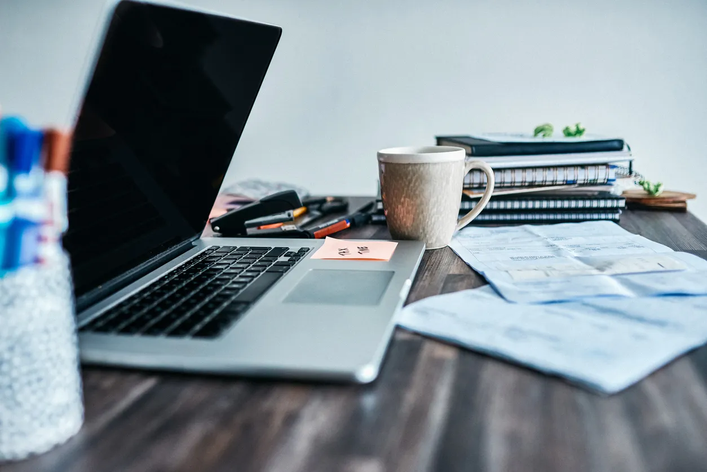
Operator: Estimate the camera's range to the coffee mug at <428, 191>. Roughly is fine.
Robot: approx. 30 inches
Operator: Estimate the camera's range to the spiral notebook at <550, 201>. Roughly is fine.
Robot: approx. 36 inches
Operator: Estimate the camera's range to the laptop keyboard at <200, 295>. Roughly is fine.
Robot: approx. 25 inches
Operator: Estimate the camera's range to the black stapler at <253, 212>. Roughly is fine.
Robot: approx. 34 inches
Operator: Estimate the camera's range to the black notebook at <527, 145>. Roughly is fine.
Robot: approx. 36 inches
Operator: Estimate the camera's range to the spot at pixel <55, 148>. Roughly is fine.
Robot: approx. 18 inches
